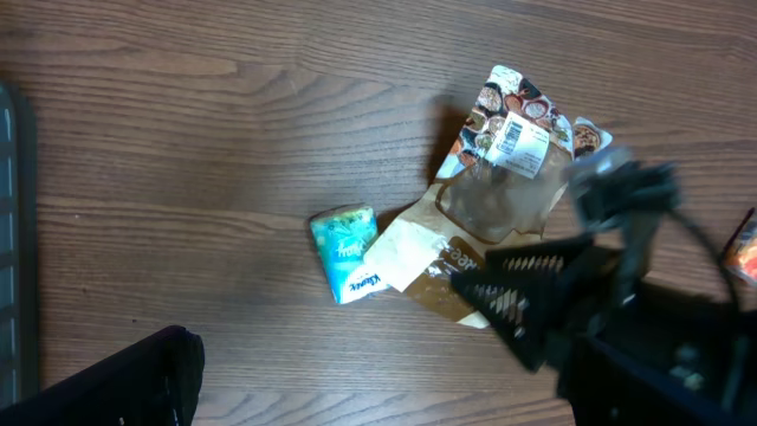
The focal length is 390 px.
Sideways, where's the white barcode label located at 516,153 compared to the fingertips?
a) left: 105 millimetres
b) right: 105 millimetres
b)
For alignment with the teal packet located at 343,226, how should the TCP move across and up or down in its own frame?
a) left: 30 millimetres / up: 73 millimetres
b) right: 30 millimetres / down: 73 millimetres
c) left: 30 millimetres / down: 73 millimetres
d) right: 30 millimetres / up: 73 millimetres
c)
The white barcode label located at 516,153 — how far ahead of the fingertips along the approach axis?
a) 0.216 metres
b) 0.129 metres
a)
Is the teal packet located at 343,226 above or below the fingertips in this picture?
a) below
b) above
b)
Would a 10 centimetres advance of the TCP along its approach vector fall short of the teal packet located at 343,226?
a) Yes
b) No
a)
